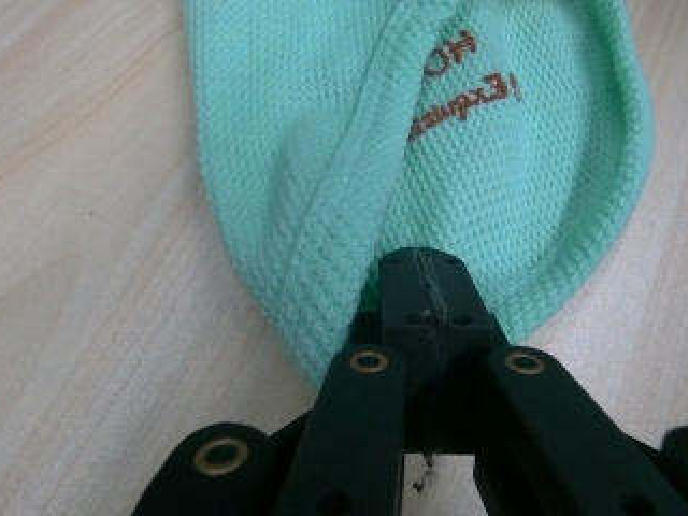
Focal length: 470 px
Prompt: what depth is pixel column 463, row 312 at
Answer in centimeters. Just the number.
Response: 7.8

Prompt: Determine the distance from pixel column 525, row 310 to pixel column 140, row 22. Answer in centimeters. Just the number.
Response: 13.2

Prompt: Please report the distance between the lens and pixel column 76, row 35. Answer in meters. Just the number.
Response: 0.136

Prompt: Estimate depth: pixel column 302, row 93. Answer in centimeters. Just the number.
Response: 11.2

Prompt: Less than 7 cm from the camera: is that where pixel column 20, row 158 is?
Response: no

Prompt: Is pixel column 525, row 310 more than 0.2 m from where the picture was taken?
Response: no

